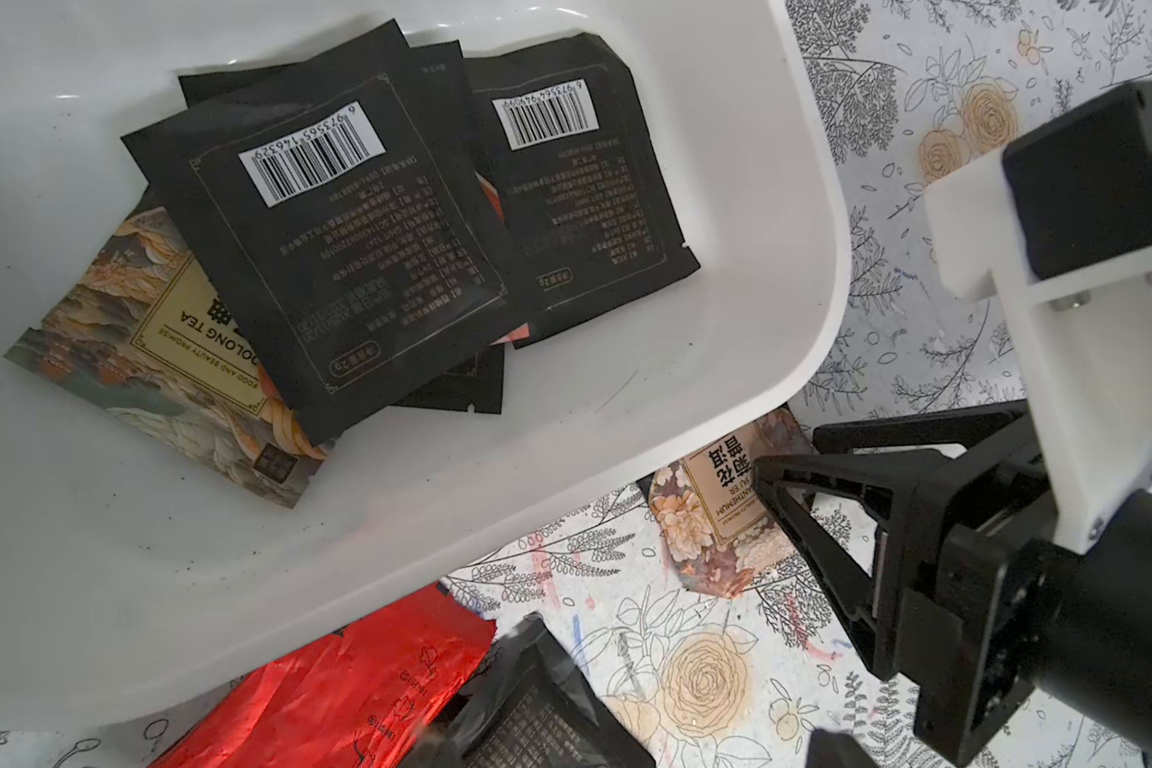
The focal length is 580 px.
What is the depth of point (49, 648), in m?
0.123
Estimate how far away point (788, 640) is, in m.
0.241
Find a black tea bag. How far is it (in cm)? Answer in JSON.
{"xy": [555, 94], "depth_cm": 19.8}
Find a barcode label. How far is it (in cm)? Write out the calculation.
Position in the image: (315, 155)
Edge pixels: (253, 181), (372, 128)
Span in the image = sqrt((372 - 253)^2 + (181 - 128)^2) = 130 px
Real span: about 3.5 cm
Distance from the camera = focal length * real span / span in the image = 580 * 3.5 / 130 = 15.6 cm
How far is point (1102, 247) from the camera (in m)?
0.117
